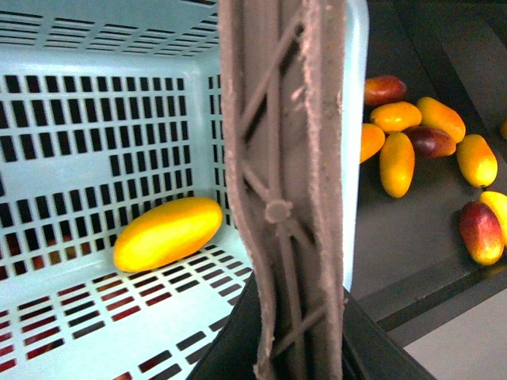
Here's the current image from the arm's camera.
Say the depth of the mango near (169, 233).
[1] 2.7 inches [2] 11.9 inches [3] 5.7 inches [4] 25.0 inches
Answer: [2]
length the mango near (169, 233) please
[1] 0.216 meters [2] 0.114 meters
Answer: [2]
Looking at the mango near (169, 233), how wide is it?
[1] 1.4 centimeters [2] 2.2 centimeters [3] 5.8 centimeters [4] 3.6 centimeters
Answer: [3]
